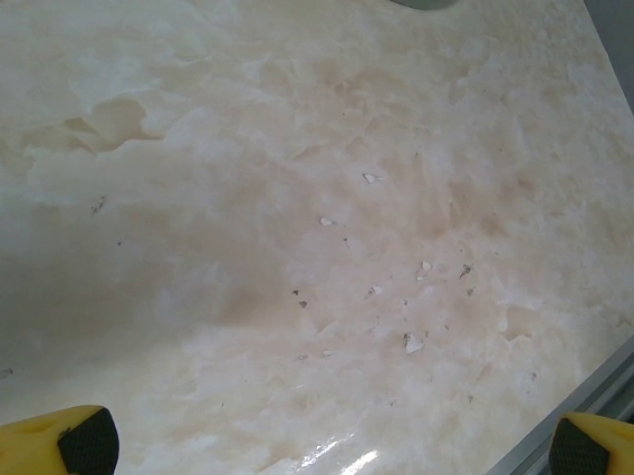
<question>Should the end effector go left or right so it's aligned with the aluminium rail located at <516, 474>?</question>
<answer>Right for the aluminium rail located at <516, 474>.</answer>
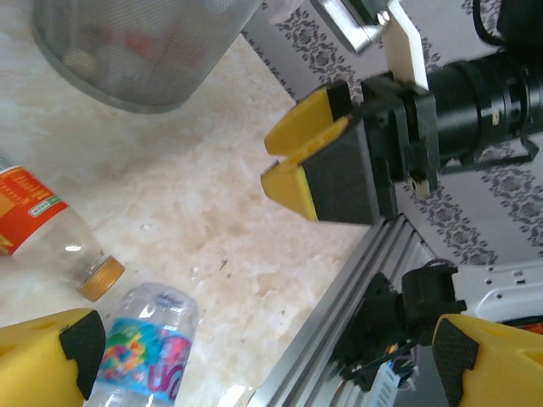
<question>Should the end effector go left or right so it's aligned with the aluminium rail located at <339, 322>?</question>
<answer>Right for the aluminium rail located at <339, 322>.</answer>
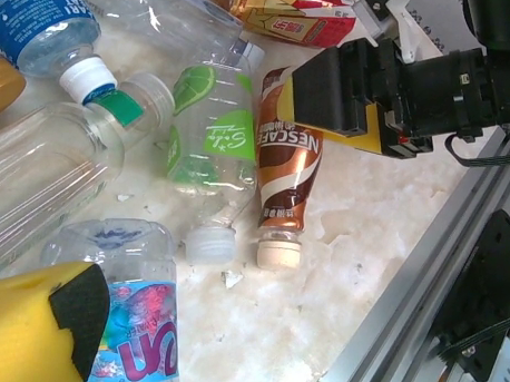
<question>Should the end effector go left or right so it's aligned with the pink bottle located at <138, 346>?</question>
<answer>Left for the pink bottle located at <138, 346>.</answer>
